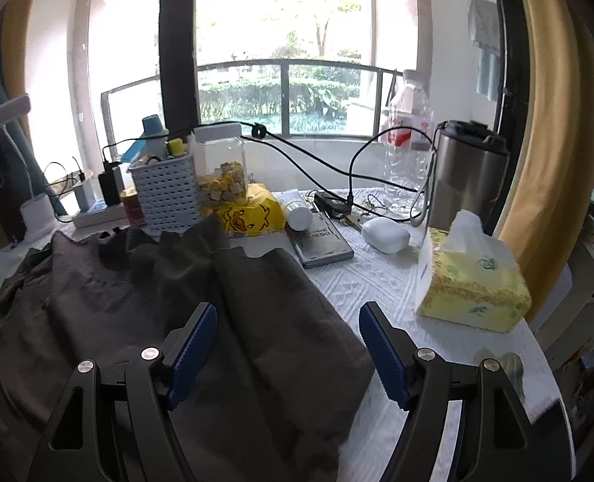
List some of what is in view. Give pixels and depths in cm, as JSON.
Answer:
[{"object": "tissue box", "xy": [470, 286], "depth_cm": 15.9}, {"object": "steel tumbler", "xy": [466, 179], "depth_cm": 20.2}, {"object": "snack jar", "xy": [223, 171], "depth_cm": 30.0}, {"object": "yellow duck bag", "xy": [249, 214], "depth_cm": 30.2}]

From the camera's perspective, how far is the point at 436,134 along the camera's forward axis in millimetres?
219

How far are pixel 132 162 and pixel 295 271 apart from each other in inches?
12.39

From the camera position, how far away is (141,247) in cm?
26.3

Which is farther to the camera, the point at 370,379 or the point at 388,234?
the point at 388,234

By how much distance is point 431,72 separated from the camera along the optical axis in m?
1.362

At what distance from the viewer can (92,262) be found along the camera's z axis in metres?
0.280

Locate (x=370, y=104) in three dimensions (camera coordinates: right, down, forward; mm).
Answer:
(630, -1146, 1777)

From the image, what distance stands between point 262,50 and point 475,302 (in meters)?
2.017

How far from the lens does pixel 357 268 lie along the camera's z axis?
263 mm

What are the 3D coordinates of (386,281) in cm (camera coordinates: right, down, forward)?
(9.4, 4.2, 24.3)

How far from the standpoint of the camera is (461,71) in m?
1.273

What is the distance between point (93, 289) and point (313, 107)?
1938mm

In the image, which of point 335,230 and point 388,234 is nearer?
point 388,234

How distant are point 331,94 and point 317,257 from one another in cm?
189.7

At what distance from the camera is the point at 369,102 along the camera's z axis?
5.798ft

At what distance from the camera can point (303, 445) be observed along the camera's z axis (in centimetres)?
11.2

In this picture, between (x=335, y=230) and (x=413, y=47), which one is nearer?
(x=335, y=230)
